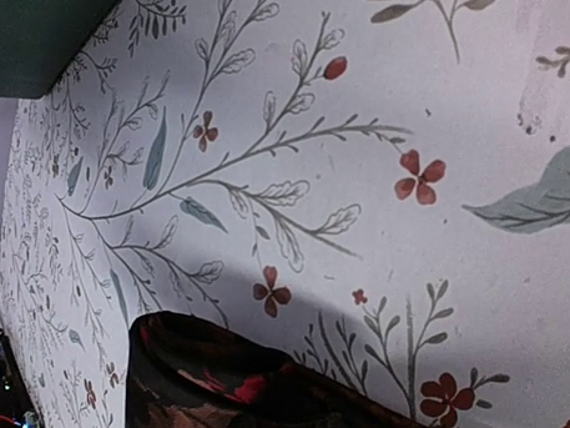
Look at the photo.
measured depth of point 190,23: 16.0 centimeters
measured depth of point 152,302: 17.0 centimeters
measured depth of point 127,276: 18.7 centimeters
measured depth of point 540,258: 7.2 centimeters
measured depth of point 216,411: 9.4 centimeters
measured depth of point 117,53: 21.2 centimeters
